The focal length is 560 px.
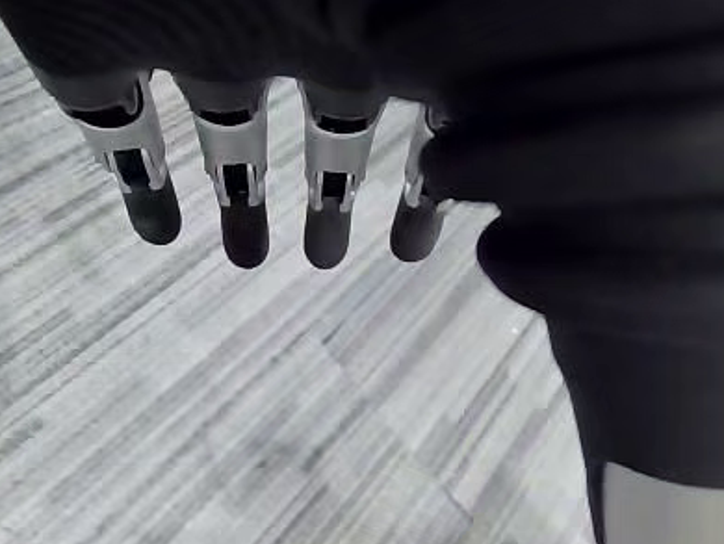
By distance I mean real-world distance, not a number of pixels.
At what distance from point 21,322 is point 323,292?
1.180ft

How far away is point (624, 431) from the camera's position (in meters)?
0.094

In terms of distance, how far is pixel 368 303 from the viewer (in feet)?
2.643

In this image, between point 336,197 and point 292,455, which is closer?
point 336,197

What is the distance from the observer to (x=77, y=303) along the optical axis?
2.014ft

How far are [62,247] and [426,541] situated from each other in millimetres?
569

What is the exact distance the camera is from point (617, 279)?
0.242 ft

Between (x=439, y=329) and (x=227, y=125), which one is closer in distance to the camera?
(x=227, y=125)

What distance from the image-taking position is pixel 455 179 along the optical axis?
0.076 metres

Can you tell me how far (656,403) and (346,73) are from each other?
0.220ft

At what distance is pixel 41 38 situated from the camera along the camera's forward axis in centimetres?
6.5

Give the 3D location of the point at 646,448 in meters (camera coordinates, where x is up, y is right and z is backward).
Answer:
(-0.030, 0.048, -0.093)

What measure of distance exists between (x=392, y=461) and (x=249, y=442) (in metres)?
0.199

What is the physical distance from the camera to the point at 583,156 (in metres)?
0.067

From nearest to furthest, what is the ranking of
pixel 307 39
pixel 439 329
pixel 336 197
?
pixel 307 39, pixel 336 197, pixel 439 329

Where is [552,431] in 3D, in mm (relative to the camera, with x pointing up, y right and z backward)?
(-258, 306, -886)

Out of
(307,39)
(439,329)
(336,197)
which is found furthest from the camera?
(439,329)

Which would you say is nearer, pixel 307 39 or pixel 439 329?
pixel 307 39

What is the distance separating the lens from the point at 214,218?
29.03 inches

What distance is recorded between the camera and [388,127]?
95.7 cm

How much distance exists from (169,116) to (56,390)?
1.251 ft

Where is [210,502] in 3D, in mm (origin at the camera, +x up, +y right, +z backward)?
(-256, -169, -600)

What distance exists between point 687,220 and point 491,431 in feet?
2.665
